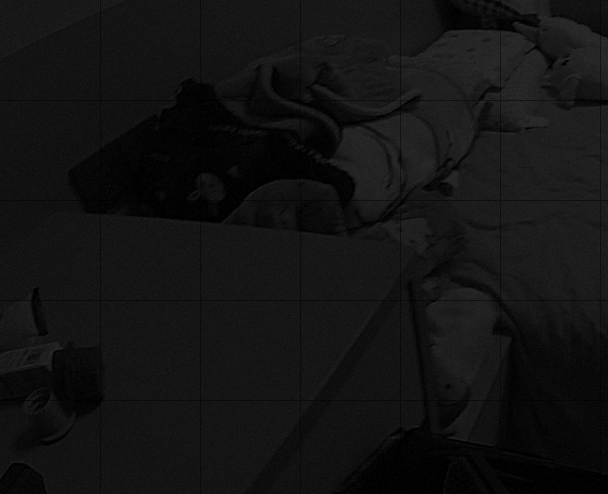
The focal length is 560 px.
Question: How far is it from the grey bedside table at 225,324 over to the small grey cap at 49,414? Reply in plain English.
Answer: 13.7cm or so.

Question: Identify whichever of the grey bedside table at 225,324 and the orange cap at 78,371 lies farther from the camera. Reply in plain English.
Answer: the grey bedside table

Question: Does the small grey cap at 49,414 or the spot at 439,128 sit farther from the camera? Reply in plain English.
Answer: The spot at 439,128 is farther.

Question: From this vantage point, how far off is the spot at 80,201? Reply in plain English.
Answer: 70.7cm, roughly.

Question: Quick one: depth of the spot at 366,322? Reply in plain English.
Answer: It's about 35.1cm away.

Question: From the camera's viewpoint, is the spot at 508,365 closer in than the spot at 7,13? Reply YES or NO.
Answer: NO

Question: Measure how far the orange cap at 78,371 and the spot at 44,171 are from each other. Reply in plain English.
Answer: Straight line: 41.9cm.

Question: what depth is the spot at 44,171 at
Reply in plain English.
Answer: About 65.8cm from the camera.

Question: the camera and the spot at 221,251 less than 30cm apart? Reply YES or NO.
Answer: NO

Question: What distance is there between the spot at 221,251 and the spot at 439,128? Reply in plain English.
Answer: Best guess: 56.8cm.

